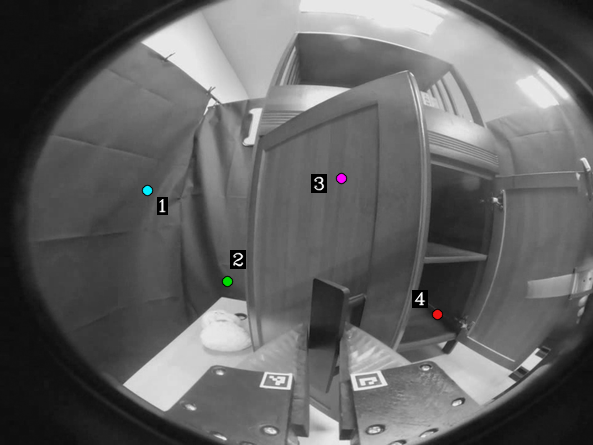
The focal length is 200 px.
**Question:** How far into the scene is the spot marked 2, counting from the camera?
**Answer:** 101.0 cm

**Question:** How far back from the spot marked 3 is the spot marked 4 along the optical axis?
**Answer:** 31.8 cm

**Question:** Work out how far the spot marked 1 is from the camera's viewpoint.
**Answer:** 75.7 cm

